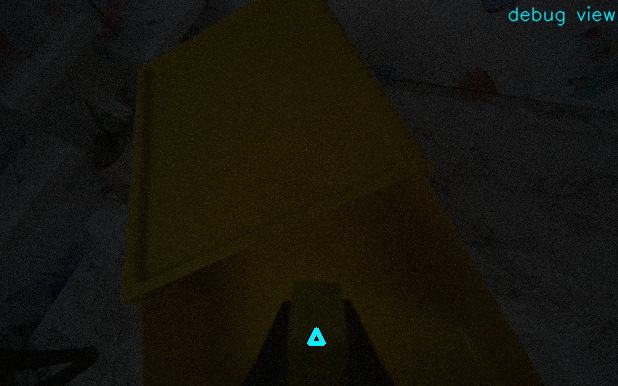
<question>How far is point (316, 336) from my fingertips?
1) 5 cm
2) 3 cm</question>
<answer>2</answer>
